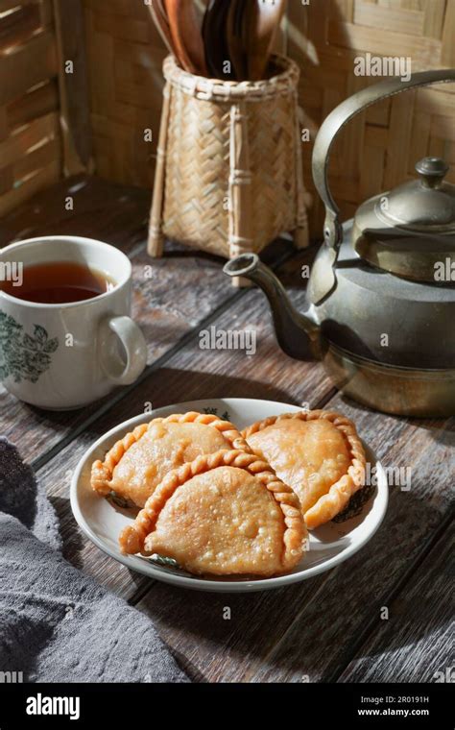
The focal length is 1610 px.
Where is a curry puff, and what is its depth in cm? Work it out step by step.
Position in the image: (221, 519)
Opposite edges: (127, 526), (303, 521)
Size in pixels = sqrt((303 - 127)^2 + (526 - 521)^2) = 176 px
True size: about 9.6 cm
Distance from the camera = focal length * true size / size in pixels = 1610 * 9.6 / 176 = 87.8 cm
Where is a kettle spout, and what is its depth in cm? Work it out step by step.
Position in the image: (281, 308)
Opposite edges: (240, 255), (317, 358)
Size in pixels = sqrt((317 - 240)^2 + (358 - 255)^2) = 129 px
True size: about 8.3 cm
Distance from the camera = focal length * true size / size in pixels = 1610 * 8.3 / 129 = 103.6 cm
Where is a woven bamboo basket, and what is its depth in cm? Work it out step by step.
Position in the image: (229, 163)
Opposite edges: (216, 252), (274, 56)
Size in pixels = sqrt((274 - 216)^2 + (252 - 56)^2) = 204 px
True size: about 14.9 cm
Distance from the camera = focal length * true size / size in pixels = 1610 * 14.9 / 204 = 117.6 cm
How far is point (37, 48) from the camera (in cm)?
126.5
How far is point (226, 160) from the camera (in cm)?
116.0
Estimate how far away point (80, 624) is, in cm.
87.1
